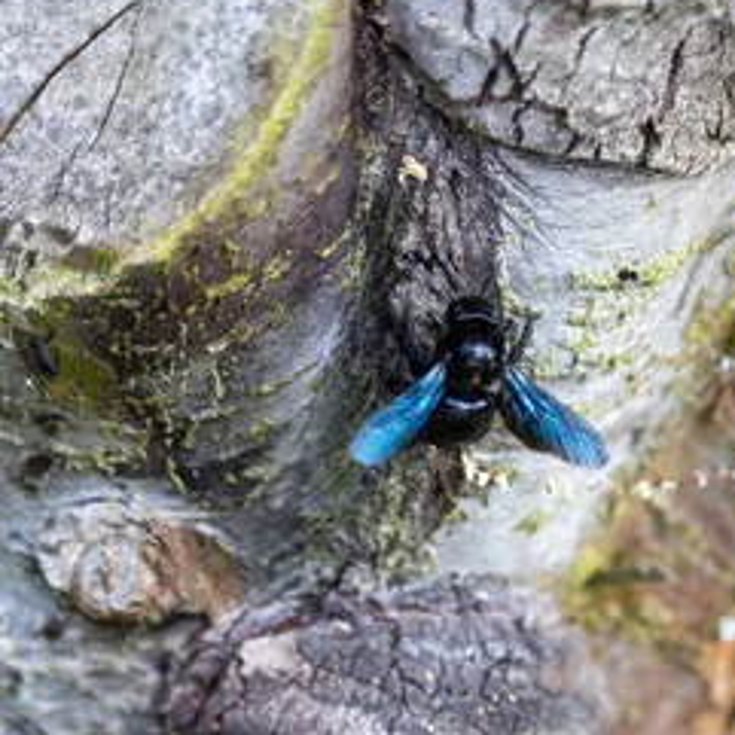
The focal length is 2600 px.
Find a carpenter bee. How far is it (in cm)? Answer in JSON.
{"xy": [477, 397], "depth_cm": 33.9}
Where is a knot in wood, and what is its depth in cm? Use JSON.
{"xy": [410, 690], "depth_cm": 35.9}
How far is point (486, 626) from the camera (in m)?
0.37
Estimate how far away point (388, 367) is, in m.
0.34
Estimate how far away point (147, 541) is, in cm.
35.1
